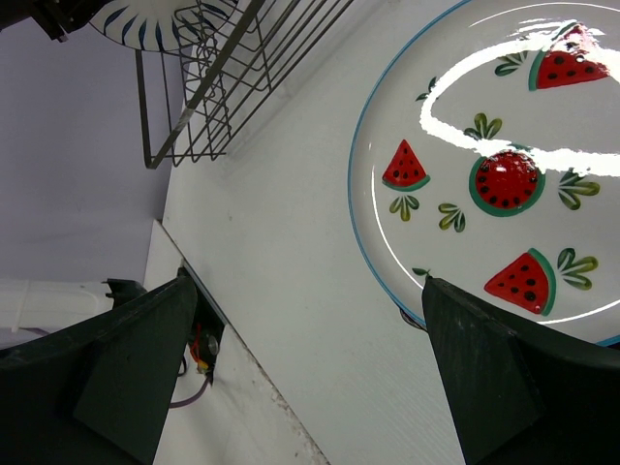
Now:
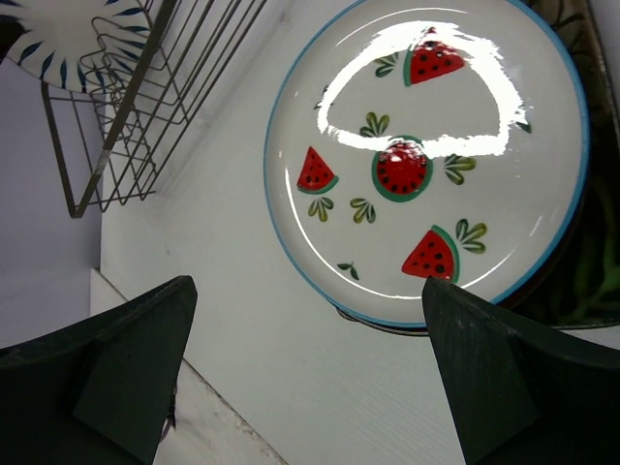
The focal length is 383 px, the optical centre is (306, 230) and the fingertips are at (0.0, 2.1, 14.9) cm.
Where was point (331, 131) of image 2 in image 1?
[431, 127]
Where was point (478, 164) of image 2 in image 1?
[601, 190]
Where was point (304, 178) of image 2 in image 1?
[391, 172]
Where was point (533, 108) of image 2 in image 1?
out of view
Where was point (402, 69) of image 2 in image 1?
[529, 70]
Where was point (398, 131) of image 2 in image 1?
[510, 138]
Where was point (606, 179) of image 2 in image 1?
out of view
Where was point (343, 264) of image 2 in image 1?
[418, 269]
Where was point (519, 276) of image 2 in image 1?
out of view
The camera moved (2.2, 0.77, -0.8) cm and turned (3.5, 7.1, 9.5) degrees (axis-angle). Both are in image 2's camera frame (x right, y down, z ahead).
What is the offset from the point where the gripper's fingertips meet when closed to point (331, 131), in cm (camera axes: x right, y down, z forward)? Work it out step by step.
Same point in image 1: (431, 127)
Lens distortion: small
Corrected for the turn = (431, 127) rotated by (-3.5, -7.1, -9.5) degrees = (363, 140)
Disparity in x = 363 - 331 = 32 px
Pixels from centre = 363 - 306 = 57 px
Depth = (focal length · move right - pixels from centre · move ahead) / disparity = (383 · 2.2 - 57 · (-0.8)) / 32 = (842.6 - (-45.6)) / 32 = 888.2 / 32 = 27.8 cm
Right of the camera = (x - centre x) · depth / focal length = (331 - 306) · 27.8 / 383 = 1.8 cm
Down from the camera = (y - centre y) · depth / focal length = (131 - 230) · 27.8 / 383 = -7.2 cm
Offset = (right, down, depth) - fingertips = (1.8, -7.2, 27.8) - (0.0, 2.1, 14.9) = (1.8, -9.3, 12.9) cm
Between the fingers? no
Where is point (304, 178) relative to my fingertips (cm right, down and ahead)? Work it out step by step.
Same point in image 1: (391, 172)
Lens distortion: small
Corrected for the turn = (391, 172) rotated by (-3.5, -7.1, -9.5) degrees = (334, 187)
Disparity in x = 334 - 304 = 30 px
Pixels from centre = 334 - 306 = 28 px
Depth = (focal length · move right - pixels from centre · move ahead) / disparity = (383 · 2.2 - 28 · (-0.8)) / 30 = (842.6 - (-22.4)) / 30 = 865 / 30 = 28.8 cm
Right of the camera = (x - centre x) · depth / focal length = (304 - 306) · 28.8 / 383 = -0.2 cm
Down from the camera = (y - centre y) · depth / focal length = (178 - 230) · 28.8 / 383 = -3.9 cm
Offset = (right, down, depth) - fingertips = (-0.2, -3.9, 28.8) - (0.0, 2.1, 14.9) = (-0.2, -6.0, 13.9) cm
Between the fingers? no
